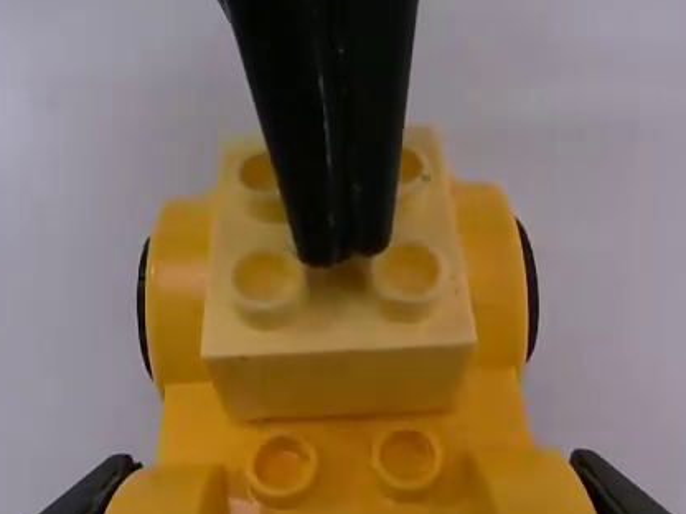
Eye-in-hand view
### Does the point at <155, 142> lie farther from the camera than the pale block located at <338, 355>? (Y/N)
Y

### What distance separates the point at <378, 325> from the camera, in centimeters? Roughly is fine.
8 cm

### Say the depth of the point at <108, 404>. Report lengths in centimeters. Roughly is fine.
11 cm

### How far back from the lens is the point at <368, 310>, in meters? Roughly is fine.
0.08 m

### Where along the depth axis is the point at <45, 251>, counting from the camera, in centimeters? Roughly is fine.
14 cm

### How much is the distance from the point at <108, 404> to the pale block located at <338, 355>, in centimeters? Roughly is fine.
6 cm

